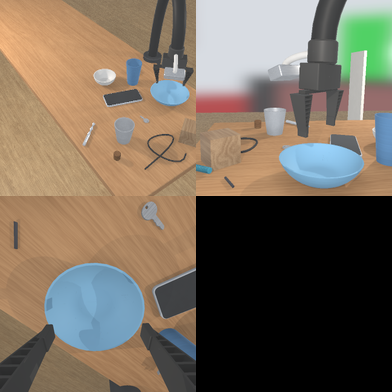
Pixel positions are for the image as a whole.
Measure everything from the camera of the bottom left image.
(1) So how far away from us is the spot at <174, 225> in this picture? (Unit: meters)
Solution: 0.155 meters from the camera.
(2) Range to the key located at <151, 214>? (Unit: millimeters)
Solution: 147 millimeters.
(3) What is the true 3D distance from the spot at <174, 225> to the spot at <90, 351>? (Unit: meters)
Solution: I'd say 0.286 meters.
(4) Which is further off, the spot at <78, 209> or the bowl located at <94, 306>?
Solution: The bowl located at <94, 306> is the more distant one.
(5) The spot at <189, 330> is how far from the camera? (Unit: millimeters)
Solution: Looks like 223 millimeters.
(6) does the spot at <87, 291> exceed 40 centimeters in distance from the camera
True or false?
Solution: False
